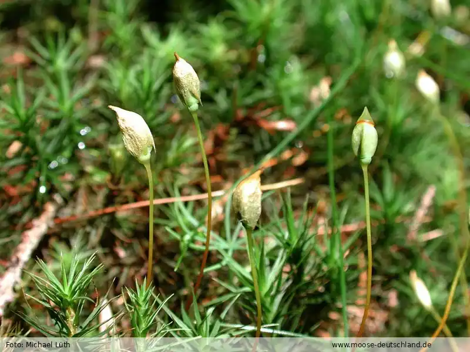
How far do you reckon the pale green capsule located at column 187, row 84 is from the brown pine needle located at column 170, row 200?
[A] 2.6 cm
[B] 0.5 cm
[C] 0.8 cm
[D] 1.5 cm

A

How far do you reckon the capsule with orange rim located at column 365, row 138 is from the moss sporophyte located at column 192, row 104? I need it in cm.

2.1 cm

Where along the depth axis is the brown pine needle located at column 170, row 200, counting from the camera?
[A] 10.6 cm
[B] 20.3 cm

A

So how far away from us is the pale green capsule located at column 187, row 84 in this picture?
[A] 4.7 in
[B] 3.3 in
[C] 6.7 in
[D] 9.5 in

B

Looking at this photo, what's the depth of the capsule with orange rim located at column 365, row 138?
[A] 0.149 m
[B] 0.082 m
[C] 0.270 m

B

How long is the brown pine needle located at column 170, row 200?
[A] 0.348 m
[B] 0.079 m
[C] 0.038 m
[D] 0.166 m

C

